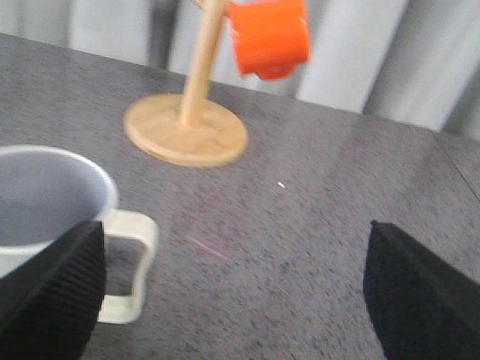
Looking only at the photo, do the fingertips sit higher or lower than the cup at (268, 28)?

lower

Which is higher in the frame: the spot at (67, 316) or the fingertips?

the fingertips

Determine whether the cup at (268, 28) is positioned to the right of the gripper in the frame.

yes

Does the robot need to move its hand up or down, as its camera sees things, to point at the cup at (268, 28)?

up

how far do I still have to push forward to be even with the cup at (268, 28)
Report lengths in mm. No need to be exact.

roughly 321 mm

